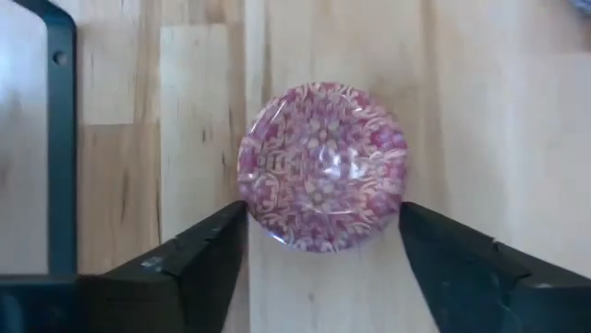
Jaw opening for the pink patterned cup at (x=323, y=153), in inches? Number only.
2.3
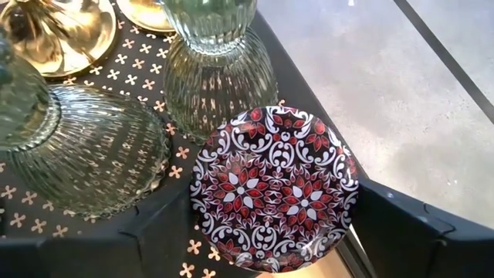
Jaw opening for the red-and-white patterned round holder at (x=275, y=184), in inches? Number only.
2.3
